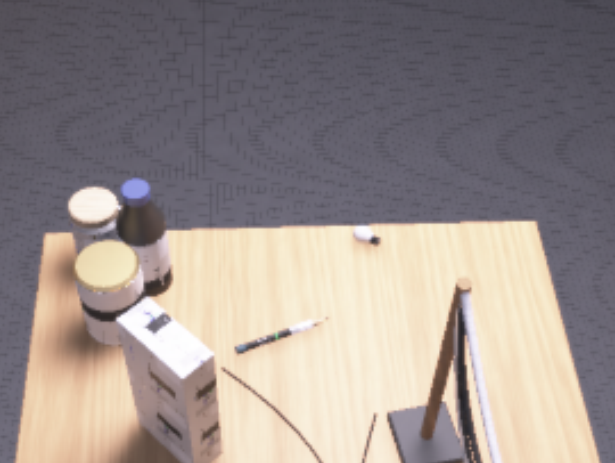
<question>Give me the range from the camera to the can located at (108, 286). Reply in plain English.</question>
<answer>Looks like 106.9 cm.</answer>
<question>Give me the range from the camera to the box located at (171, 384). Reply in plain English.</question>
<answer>Looks like 92.5 cm.</answer>
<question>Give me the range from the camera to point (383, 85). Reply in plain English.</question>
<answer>Looks like 290.1 cm.</answer>
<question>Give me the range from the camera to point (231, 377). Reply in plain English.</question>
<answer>Looks like 112.4 cm.</answer>
